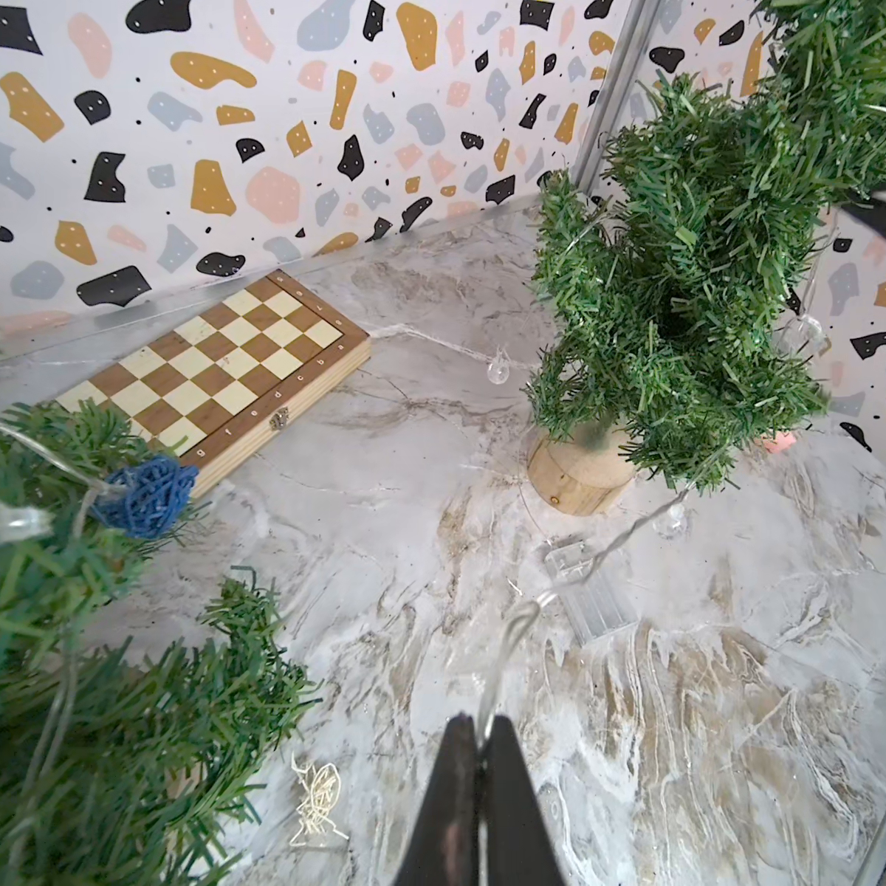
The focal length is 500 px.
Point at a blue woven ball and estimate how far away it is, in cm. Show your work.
Position in the image: (143, 512)
Edge pixels: (109, 476), (181, 511)
Span in the image = sqrt((181 - 109)^2 + (511 - 476)^2) = 80 px
Actual span ≈ 2.8 cm
Distance = focal length * actual span / span in the image = 500 * 2.8 / 80 = 17.5 cm
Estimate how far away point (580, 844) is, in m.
0.34
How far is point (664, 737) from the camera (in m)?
0.39
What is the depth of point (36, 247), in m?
0.42
